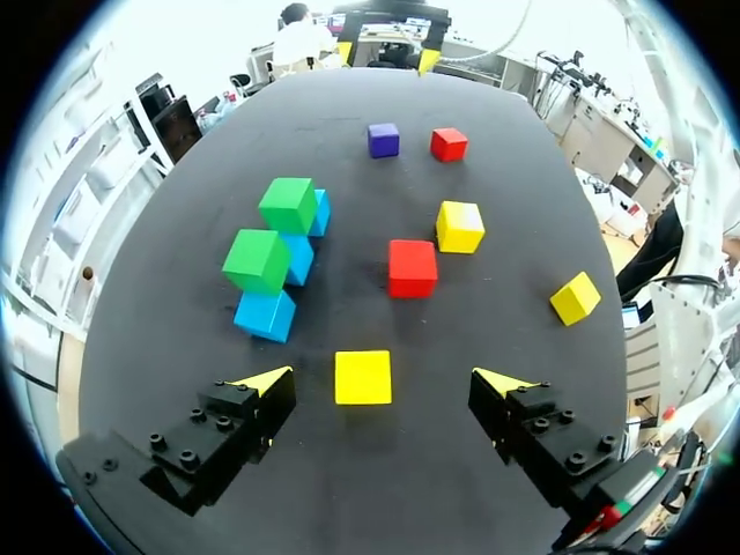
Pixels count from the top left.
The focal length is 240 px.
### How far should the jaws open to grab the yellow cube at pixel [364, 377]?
Roughly 3.2 centimeters.

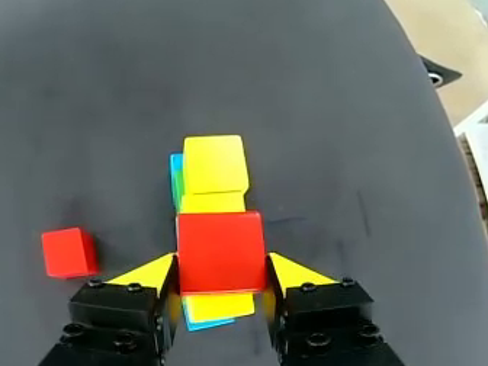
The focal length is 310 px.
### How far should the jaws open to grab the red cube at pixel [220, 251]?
Roughly 3.2 centimeters.

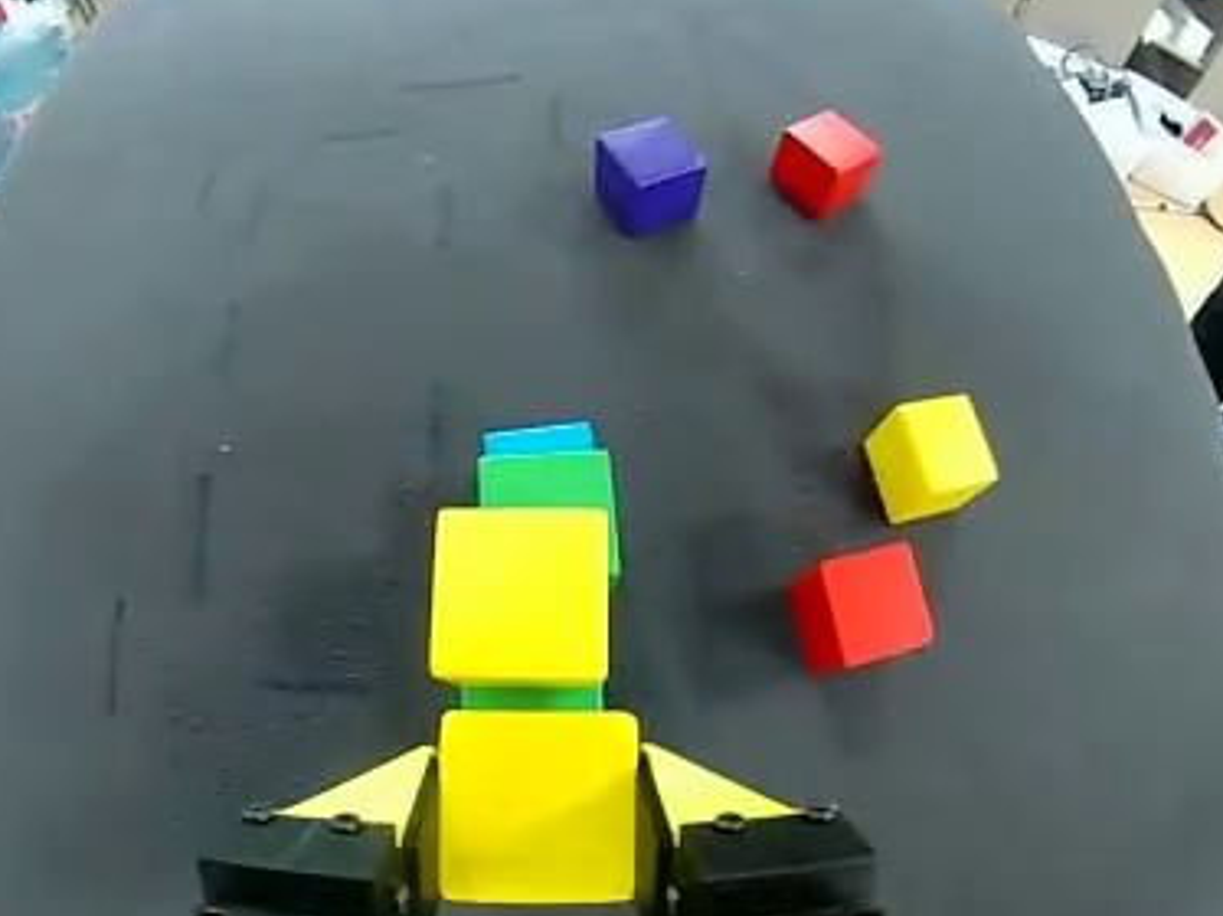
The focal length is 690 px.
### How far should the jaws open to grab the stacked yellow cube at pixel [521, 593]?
Roughly 3.2 centimeters.

